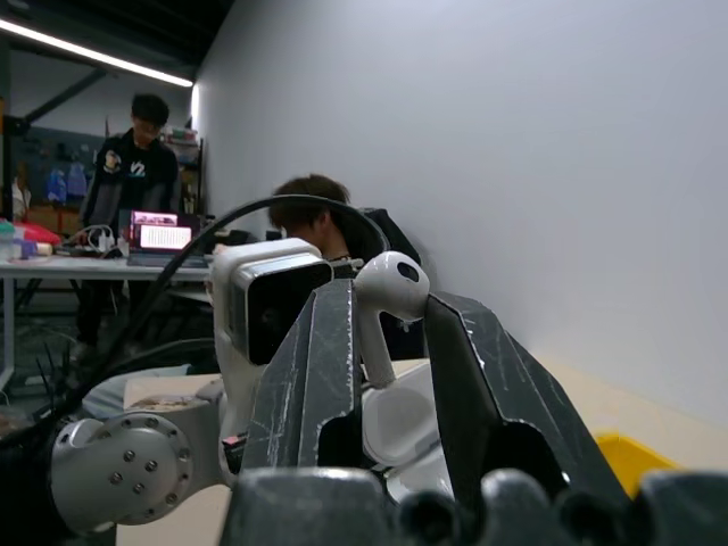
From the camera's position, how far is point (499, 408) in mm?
62

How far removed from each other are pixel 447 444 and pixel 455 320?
0.022 m

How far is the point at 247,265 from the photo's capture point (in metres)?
0.190

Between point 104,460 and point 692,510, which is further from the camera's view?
point 104,460

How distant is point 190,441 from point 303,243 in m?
0.121

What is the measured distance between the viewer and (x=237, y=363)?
0.641 feet

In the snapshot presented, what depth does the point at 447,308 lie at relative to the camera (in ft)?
0.284

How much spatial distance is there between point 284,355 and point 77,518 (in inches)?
8.87

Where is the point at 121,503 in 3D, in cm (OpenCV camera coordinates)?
(-11.9, 11.6, 22.3)

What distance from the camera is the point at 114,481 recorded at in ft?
0.729

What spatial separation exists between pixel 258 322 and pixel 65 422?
12.6 centimetres

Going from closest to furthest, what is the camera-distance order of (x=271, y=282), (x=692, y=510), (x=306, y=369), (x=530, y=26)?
(x=692, y=510) → (x=306, y=369) → (x=271, y=282) → (x=530, y=26)

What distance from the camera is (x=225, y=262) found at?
0.626 ft

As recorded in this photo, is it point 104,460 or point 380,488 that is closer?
point 380,488

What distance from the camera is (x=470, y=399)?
2.69 inches

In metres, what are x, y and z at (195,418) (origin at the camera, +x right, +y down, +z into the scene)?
(-0.085, 0.076, 0.234)

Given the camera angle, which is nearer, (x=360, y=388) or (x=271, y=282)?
(x=360, y=388)

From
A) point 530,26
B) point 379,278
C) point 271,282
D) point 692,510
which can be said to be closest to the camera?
point 692,510

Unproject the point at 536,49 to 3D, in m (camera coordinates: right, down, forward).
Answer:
(0.387, -0.485, 0.968)

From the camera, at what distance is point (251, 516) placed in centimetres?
4.5

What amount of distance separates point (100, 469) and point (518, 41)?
3.702 feet

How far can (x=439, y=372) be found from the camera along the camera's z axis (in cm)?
8.7

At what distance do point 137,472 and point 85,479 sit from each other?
2.3 centimetres
